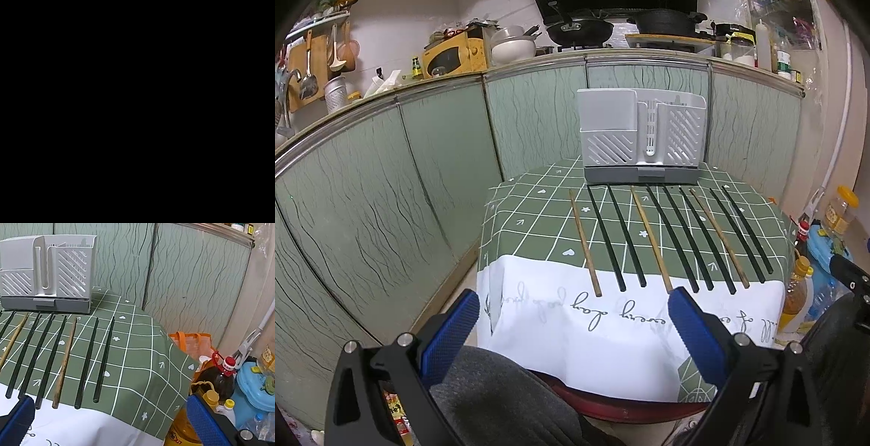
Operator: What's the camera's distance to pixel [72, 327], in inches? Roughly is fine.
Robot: I'd estimate 14 inches.
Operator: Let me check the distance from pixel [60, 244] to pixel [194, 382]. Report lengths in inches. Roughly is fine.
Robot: Around 24 inches.
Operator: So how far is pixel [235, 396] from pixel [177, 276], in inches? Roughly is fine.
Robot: Close to 22 inches.
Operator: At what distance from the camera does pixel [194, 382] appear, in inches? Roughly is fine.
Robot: It's about 25 inches away.
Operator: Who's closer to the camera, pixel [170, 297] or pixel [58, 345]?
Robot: The nearer one is pixel [58, 345].
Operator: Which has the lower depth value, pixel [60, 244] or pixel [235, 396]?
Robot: Pixel [60, 244] is the nearer one.
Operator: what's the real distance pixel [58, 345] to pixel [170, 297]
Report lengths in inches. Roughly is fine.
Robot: The distance is about 24 inches.
